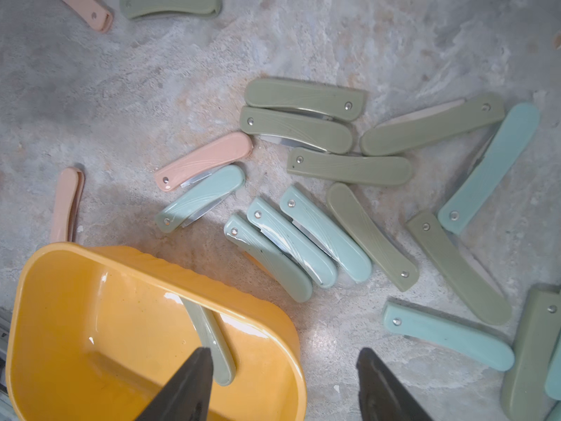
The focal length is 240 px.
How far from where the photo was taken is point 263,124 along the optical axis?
0.213 m

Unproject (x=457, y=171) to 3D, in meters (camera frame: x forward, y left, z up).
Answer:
(0.189, -0.142, 0.028)

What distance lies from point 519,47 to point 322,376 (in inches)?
11.52

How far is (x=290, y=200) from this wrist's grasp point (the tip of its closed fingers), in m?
0.130

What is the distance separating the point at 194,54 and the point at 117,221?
17.6cm

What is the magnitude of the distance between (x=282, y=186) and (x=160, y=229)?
12.7 centimetres

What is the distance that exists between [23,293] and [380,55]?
34.7 centimetres

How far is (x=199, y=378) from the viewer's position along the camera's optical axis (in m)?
0.077

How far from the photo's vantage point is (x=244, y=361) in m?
0.222

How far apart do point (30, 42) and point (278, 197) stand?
1.050 feet

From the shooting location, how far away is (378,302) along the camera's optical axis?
201mm

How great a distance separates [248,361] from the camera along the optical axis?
0.726 feet

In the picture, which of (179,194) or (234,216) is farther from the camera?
(179,194)

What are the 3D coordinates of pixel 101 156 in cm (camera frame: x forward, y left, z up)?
(25.6, 19.1, 5.3)

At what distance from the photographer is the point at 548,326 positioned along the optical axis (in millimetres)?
168

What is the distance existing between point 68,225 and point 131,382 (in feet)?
0.571

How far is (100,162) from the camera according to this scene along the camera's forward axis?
0.842 ft

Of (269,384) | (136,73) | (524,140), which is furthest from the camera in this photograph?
(136,73)

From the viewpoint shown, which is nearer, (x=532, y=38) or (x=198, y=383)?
(x=198, y=383)

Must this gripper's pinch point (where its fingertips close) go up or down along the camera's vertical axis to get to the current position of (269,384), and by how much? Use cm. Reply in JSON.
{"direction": "down", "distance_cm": 10.0}

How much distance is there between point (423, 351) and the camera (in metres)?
0.194

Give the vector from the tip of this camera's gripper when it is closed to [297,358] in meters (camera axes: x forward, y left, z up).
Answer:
(0.058, -0.010, -0.036)

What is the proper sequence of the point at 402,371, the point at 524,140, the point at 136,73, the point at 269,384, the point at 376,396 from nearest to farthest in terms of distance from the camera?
the point at 376,396 < the point at 524,140 < the point at 402,371 < the point at 269,384 < the point at 136,73

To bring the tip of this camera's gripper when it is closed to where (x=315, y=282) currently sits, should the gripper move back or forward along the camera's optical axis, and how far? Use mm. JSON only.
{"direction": "forward", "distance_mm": 119}

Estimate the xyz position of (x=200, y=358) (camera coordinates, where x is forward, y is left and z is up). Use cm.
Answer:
(8.2, 2.9, -4.9)

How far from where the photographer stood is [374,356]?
0.270ft

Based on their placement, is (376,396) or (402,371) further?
(402,371)
